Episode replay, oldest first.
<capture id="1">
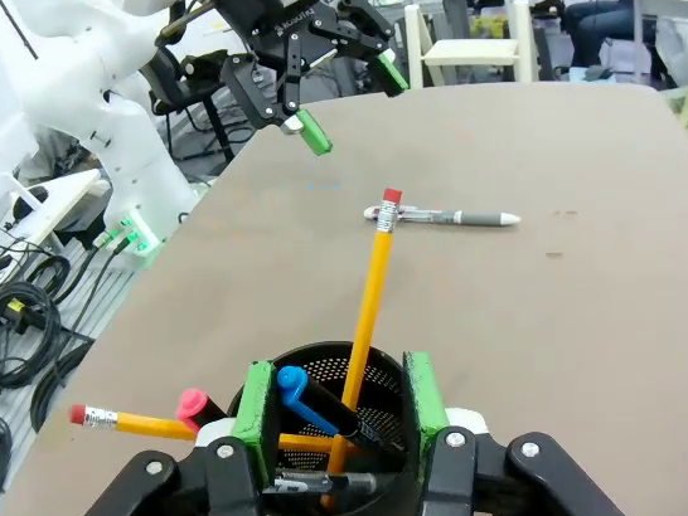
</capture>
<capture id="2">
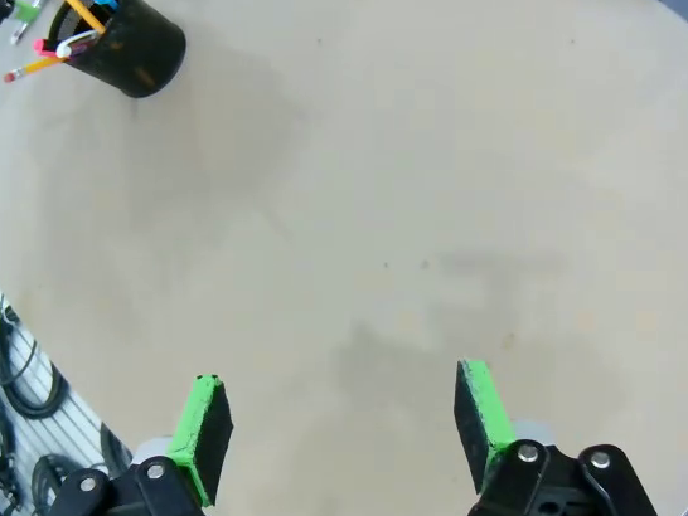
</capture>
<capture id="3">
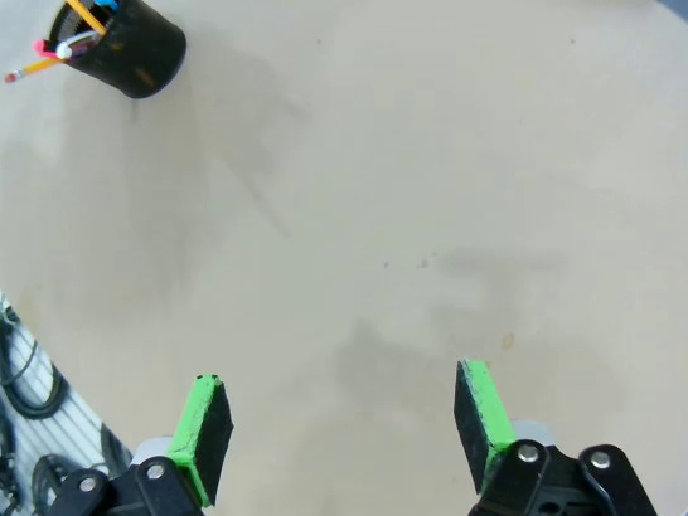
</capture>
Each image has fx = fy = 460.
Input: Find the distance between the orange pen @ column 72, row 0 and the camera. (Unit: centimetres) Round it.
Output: Approximately 28 centimeters
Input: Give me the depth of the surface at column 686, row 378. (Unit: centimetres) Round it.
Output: Approximately 27 centimeters
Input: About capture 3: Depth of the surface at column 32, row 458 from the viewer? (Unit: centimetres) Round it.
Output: Approximately 58 centimeters
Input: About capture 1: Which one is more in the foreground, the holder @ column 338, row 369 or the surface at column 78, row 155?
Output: The holder @ column 338, row 369
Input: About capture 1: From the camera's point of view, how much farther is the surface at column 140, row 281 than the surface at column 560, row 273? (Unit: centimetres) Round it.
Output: Approximately 14 centimeters
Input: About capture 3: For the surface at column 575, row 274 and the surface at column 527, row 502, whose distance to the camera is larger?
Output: The surface at column 575, row 274
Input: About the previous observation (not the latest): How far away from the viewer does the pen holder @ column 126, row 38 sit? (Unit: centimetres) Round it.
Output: Approximately 30 centimeters
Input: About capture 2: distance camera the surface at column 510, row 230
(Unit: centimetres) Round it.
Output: Approximately 30 centimeters
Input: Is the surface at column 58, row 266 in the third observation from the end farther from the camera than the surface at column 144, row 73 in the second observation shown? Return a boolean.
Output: True
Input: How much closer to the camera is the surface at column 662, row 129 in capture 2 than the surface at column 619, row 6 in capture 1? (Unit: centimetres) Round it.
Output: 171 centimeters
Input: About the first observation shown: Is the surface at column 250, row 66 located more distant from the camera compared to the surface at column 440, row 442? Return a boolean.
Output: True
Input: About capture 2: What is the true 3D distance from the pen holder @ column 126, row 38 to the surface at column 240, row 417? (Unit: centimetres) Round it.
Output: Approximately 31 centimeters
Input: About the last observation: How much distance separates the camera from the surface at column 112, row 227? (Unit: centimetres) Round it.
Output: Approximately 38 centimeters
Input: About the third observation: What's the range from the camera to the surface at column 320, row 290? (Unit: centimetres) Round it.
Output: Approximately 33 centimeters
